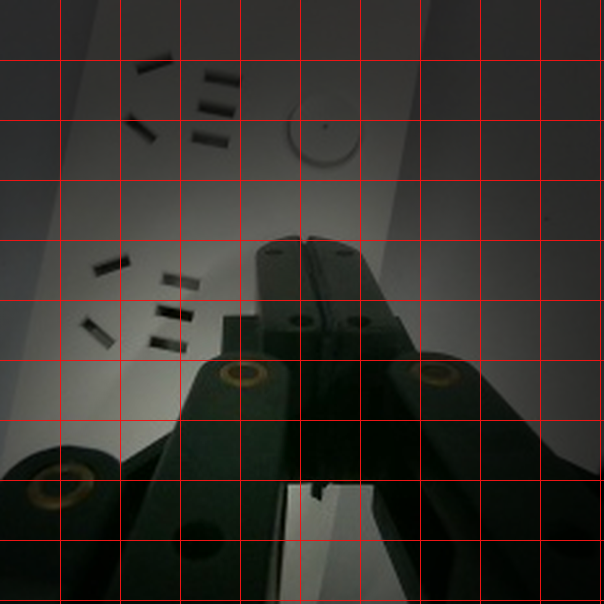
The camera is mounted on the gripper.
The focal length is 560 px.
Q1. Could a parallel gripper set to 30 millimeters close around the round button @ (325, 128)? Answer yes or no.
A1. yes

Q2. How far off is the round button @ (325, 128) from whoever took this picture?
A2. 118 millimeters

